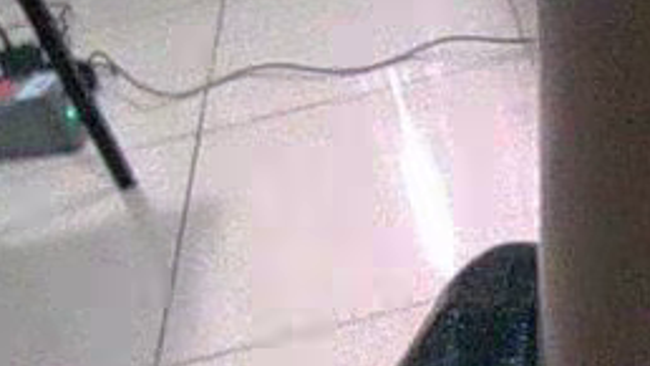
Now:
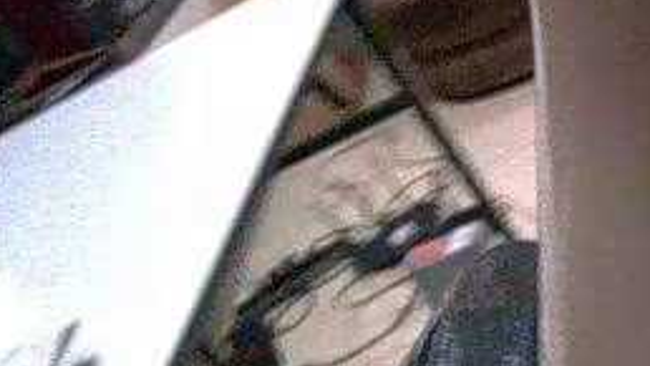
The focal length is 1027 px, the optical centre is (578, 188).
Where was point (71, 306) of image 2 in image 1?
out of view
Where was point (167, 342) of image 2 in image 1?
out of view
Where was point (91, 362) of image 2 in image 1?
out of view
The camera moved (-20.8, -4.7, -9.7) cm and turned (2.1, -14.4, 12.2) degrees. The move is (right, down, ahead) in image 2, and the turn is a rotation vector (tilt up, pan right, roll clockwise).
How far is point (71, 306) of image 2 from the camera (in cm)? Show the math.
In image 1: out of view, so can't triangulate
Estimated depth ≈ 79.1 cm
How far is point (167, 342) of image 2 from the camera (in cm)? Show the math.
In image 1: out of view, so can't triangulate
Estimated depth ≈ 65.9 cm
